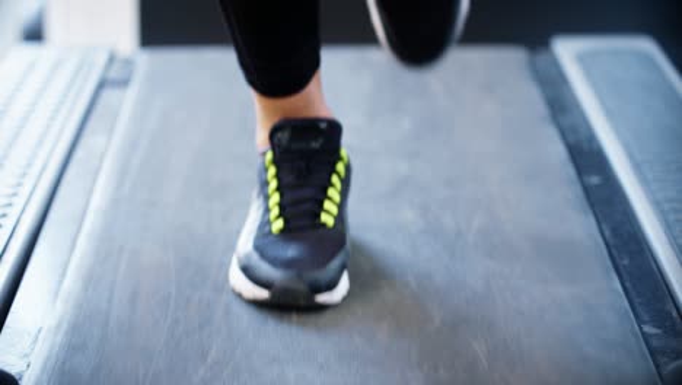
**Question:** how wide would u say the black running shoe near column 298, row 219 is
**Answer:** ~9 cm

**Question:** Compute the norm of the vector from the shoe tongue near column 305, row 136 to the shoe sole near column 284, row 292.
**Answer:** ~15 cm

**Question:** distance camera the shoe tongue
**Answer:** ~105 cm

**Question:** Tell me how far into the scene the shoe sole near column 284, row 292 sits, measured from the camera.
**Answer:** ~102 cm

